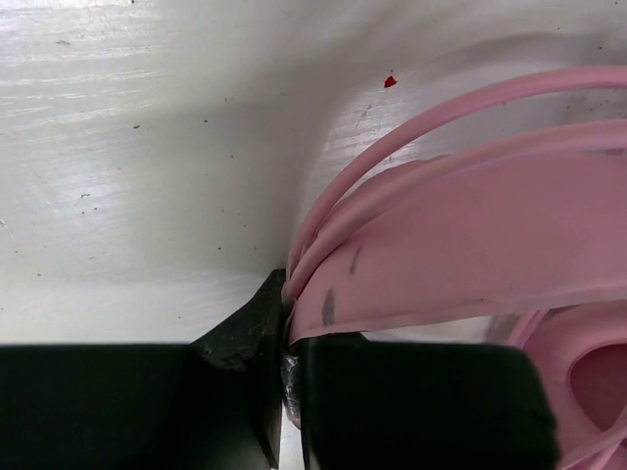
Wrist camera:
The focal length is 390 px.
* **camera-to-pink headband at (460, 245) distance:** 82 mm
* **true distance the pink headband at (460, 245) to the spot at (99, 239):** 110 mm
* **distance camera to the spot at (153, 126):** 108 mm
* **depth of the spot at (218, 327):** 89 mm
* **the spot at (184, 332) depth (from camera):** 160 mm
* **the spot at (322, 47) observed depth:** 105 mm
* **the spot at (290, 36) depth (from camera):** 102 mm
